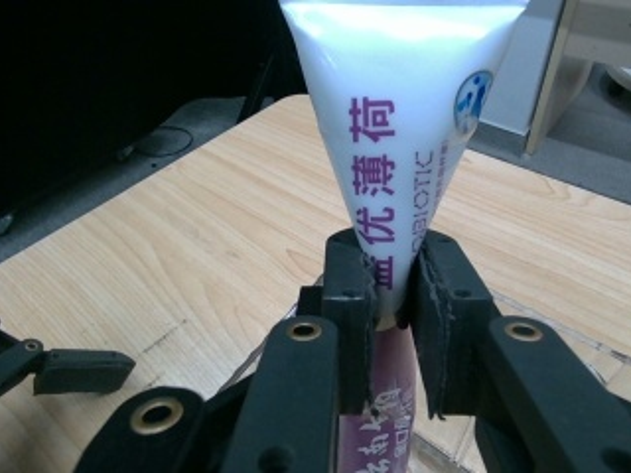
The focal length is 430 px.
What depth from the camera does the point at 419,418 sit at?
0.687ft

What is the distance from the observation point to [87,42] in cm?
124.4

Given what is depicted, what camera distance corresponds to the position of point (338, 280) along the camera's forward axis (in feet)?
0.263

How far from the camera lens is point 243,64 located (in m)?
1.652

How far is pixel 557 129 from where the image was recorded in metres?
1.413

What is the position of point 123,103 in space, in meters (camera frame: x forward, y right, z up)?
(1.407, -0.606, 0.422)

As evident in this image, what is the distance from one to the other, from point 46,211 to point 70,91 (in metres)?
0.393

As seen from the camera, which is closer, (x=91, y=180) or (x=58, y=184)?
(x=58, y=184)

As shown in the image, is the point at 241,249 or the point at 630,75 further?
the point at 630,75

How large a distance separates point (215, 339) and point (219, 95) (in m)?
1.553

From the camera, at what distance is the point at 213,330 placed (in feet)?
0.867

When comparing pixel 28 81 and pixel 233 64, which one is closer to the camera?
pixel 28 81

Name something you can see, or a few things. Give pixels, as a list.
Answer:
- white tube [397,127]

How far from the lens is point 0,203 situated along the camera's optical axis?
1.279 meters

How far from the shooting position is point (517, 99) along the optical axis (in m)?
1.248

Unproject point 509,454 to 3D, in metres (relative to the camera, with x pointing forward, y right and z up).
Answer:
(0.062, 0.029, -0.033)

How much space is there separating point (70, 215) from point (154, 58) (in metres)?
0.565

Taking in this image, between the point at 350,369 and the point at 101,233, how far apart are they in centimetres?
31.2
